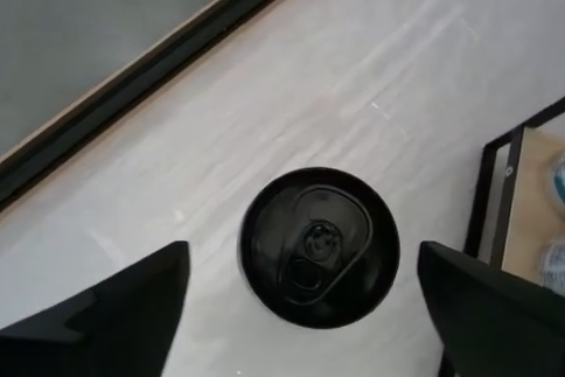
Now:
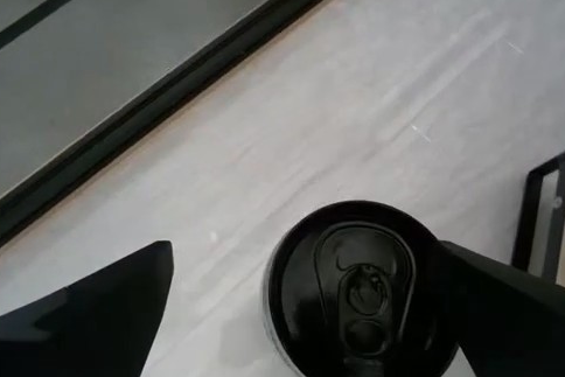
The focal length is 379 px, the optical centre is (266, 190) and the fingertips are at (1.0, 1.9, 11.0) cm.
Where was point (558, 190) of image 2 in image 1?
[509, 161]
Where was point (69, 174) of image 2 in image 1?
[50, 153]
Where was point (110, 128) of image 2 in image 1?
[92, 107]
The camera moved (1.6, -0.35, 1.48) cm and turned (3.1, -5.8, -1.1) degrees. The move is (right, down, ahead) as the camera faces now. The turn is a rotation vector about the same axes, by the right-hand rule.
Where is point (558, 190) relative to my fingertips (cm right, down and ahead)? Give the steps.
Match in image 1: (509, 161)
Lens distortion: small
With the camera's turn undone = (509, 161) rotated by (-3.1, 5.8, 1.1) degrees = (567, 186)
Shift in x = 567 - 558 = 9 px, too small to triangulate
Estimated depth ≈ 22.3 cm
Right of the camera ≈ 17.4 cm
Down from the camera ≈ 0.0 cm
Offset = (right, down, depth) - fingertips = (17.4, 0.0, 22.3) - (1.0, 1.9, 11.0) = (16.4, -1.9, 11.3) cm
Between the fingers? no
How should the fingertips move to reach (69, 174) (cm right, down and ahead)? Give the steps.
Match in image 1: (50, 153)
Lens distortion: small
With the camera's turn undone = (50, 153) rotated by (-3.1, 5.8, 1.1) degrees = (99, 171)
Shift in x = 99 - 69 = 30 px
Pixels from centre = 99 - 266 = -167 px
Depth = (focal length * move right - pixels from centre * move ahead) / shift = (379 * 1.6 - (-167) * 1.48) / 30 = (606.4 - (-247.16)) / 30 = 853.56 / 30 = 28.5 cm
Right of the camera = (x - centre x) * depth / focal length = (69 - 266) * 28.5 / 379 = -14.8 cm
Down from the camera = (y - centre y) * depth / focal length = (174 - 190) * 28.5 / 379 = -1.2 cm
Offset = (right, down, depth) - fingertips = (-14.8, -1.2, 28.5) - (1.0, 1.9, 11.0) = (-15.8, -3.1, 17.5) cm
Between the fingers? no
